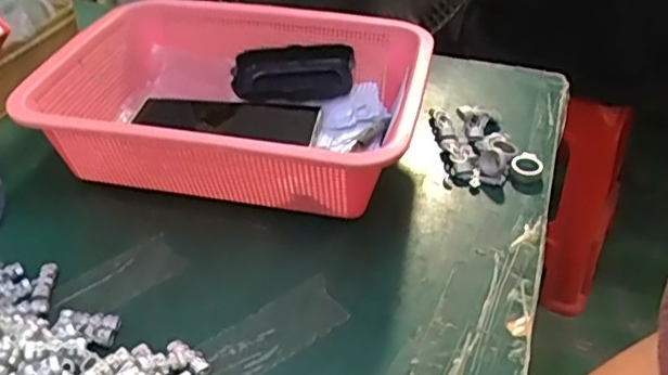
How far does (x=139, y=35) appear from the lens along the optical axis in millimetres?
604

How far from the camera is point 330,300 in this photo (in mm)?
428

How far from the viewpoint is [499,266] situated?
451 millimetres

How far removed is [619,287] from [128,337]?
124.7 centimetres

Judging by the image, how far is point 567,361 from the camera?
122.0 cm

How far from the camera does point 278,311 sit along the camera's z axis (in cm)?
41.8

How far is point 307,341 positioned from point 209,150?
0.474 feet

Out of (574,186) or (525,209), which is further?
(574,186)

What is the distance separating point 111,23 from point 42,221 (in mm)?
194

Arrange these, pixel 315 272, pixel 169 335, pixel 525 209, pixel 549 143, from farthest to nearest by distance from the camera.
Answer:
pixel 549 143, pixel 525 209, pixel 315 272, pixel 169 335

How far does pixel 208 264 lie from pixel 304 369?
4.43 inches

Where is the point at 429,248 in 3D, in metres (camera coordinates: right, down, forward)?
(0.070, 0.044, 0.463)

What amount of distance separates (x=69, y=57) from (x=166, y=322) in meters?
0.249

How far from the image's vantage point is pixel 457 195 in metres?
0.510

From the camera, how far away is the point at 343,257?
1.502ft

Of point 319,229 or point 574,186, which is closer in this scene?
point 319,229

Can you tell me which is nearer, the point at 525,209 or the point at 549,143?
the point at 525,209

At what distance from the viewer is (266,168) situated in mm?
442

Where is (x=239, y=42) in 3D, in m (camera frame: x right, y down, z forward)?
(-0.090, -0.138, 0.608)

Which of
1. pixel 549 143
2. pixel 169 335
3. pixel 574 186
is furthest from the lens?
pixel 574 186

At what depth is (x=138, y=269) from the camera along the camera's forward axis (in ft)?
1.475

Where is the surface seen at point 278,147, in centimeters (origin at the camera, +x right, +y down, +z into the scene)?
(-3.7, -2.6, 42.2)

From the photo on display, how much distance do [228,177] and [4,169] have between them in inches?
8.14
